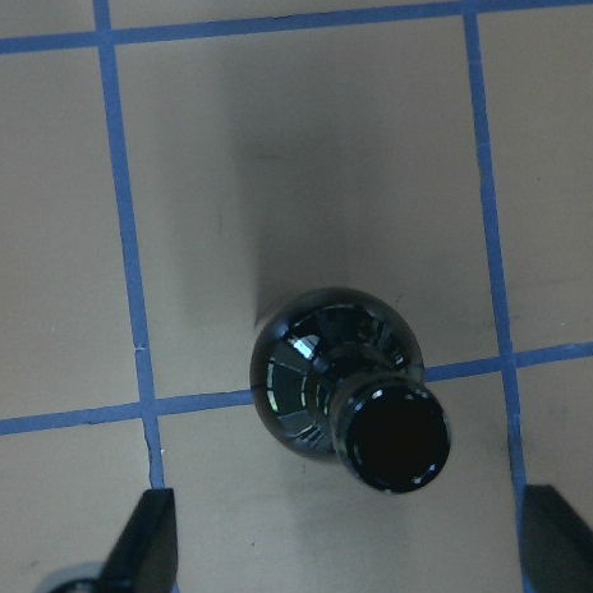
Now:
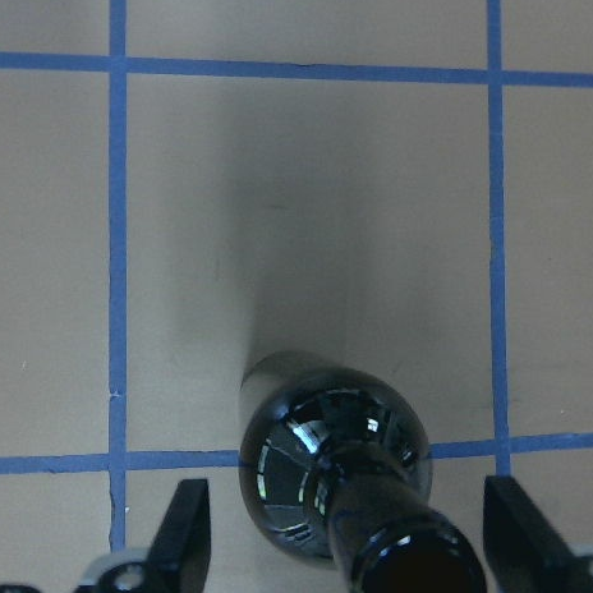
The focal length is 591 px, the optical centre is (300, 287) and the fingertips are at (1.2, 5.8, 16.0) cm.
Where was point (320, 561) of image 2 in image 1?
[331, 456]
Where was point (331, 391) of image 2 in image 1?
[327, 307]
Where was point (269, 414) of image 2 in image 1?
[270, 335]
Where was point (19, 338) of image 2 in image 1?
[45, 304]
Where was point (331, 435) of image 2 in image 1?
[324, 338]
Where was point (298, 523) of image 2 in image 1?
[308, 425]
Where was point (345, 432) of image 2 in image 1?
[339, 336]
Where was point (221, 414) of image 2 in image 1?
[239, 357]
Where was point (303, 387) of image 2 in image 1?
[301, 306]
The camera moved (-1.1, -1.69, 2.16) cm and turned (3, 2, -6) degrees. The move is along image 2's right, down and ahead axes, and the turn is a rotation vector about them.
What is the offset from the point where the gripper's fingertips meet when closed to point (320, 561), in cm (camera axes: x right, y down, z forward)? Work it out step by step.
Same point in image 1: (331, 456)
Lens distortion: small
Without the rotation = (331, 456) rotated by (-3, -2, 6) degrees = (291, 491)
Parallax in y = 491 - 561 = -70 px
Pixels from centre = 491 - 287 = 204 px
Depth = (focal length * move down - pixels from centre * move ahead) / parallax = (591 * (-1.69) - 204 * 2.16) / (-70) = (-998.79 - 440.64) / (-70) = -1439.43 / (-70) = 20.6 cm
Right of the camera = (x - centre x) * depth / focal length = (320 - 300) * 20.6 / 591 = 0.7 cm
Down from the camera = (y - centre y) * depth / focal length = (561 - 287) * 20.6 / 591 = 9.6 cm
Offset = (right, down, depth) - fingertips = (0.7, 9.6, 20.6) - (1.2, 5.8, 16.0) = (-0.5, 3.8, 4.6) cm
Between the fingers? no
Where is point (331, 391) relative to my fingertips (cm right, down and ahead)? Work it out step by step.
Same point in image 1: (327, 307)
Lens distortion: small
Without the rotation = (327, 307) rotated by (-3, -2, 6) degrees = (303, 340)
Parallax in y = 340 - 391 = -51 px
Pixels from centre = 340 - 287 = 53 px
Depth = (focal length * move down - pixels from centre * move ahead) / parallax = (591 * (-1.69) - 53 * 2.16) / (-51) = (-998.79 - 114.48) / (-51) = -1113.27 / (-51) = 21.8 cm
Right of the camera = (x - centre x) * depth / focal length = (331 - 300) * 21.8 / 591 = 1.1 cm
Down from the camera = (y - centre y) * depth / focal length = (391 - 287) * 21.8 / 591 = 3.8 cm
Offset = (right, down, depth) - fingertips = (1.1, 3.8, 21.8) - (1.2, 5.8, 16.0) = (-0.1, -2.0, 5.8) cm
Between the fingers? no
